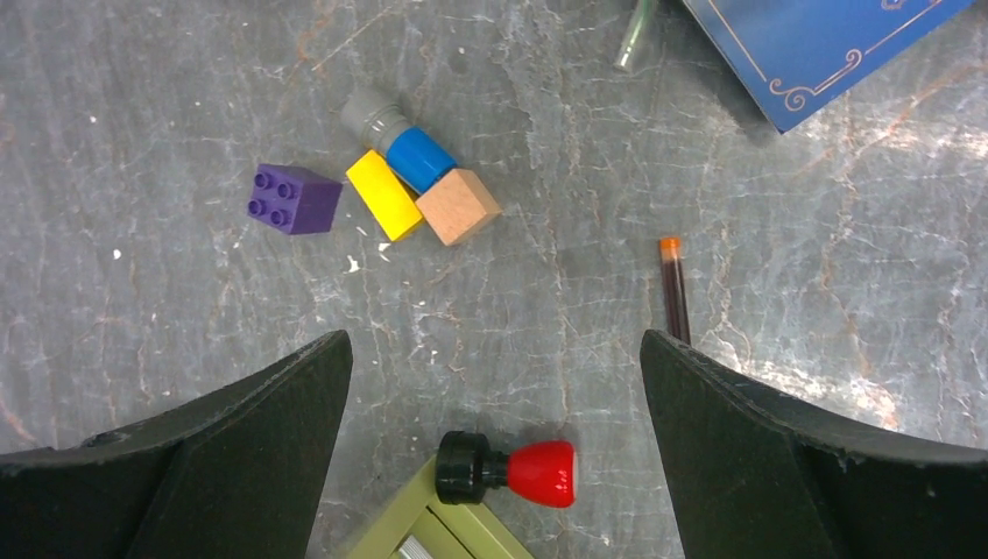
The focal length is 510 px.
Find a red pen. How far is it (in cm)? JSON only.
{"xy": [674, 291], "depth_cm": 26.1}
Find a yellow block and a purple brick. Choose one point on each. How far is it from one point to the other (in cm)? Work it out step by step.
Yellow block: at (385, 195), depth: about 29.1 cm
Purple brick: at (294, 199), depth: about 28.1 cm
Gap in the image plane: about 4.9 cm
Depth gap = 29.1 - 28.1 = 1.0 cm
Total distance = sqrt(gap in the image plane^2 + depth gap^2) = sqrt(4.9^2 + 1.0^2) = 5.0 cm
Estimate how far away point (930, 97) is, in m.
0.224
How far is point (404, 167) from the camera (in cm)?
27.1
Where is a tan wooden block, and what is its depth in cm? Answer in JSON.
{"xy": [457, 206], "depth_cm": 26.2}
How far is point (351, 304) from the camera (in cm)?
32.3
